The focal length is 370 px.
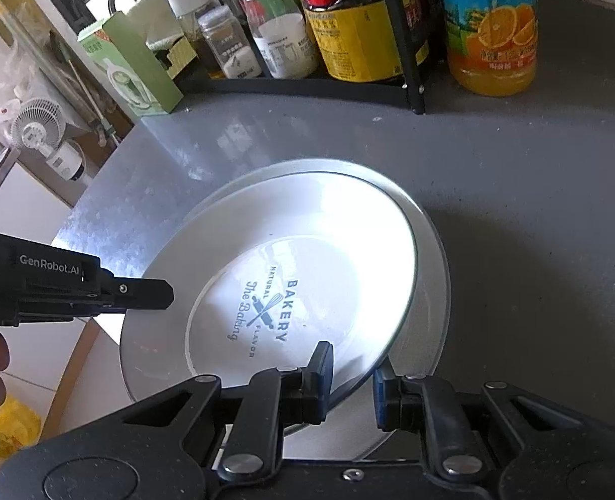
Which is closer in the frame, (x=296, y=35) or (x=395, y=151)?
(x=395, y=151)

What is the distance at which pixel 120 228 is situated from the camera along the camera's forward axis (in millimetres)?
379

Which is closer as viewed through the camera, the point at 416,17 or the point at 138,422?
the point at 138,422

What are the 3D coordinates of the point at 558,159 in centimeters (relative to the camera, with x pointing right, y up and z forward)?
(18.5, 7.0, 22.7)

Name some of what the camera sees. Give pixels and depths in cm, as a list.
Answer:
- green box [137, 65]: 40.2 cm
- orange juice bottle [493, 20]: 21.1 cm

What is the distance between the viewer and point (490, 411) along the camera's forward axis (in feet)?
0.23

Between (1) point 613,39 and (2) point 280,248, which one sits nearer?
(2) point 280,248

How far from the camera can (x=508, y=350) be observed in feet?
0.60

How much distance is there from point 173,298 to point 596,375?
0.822ft

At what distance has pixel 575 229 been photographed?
0.20 meters

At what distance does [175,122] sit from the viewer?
448 mm

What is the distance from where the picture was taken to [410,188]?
0.858 ft

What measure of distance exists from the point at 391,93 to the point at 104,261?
332 mm

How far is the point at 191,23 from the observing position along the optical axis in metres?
0.37

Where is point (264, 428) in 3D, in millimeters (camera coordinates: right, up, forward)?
(-9, -34, 66)

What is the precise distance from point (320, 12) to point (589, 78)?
0.26m

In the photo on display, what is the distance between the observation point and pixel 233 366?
18.0 centimetres

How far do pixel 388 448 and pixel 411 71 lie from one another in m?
0.26
